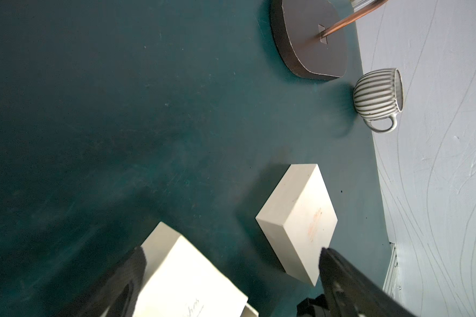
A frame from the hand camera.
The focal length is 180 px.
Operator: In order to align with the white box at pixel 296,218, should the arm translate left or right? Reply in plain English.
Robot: Right!
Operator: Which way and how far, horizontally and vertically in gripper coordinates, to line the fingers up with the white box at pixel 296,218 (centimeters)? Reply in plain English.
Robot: The gripper should go 6.1cm right and 4.2cm down.
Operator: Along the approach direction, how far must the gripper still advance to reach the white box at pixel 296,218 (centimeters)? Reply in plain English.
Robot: I'd say 7.1cm.
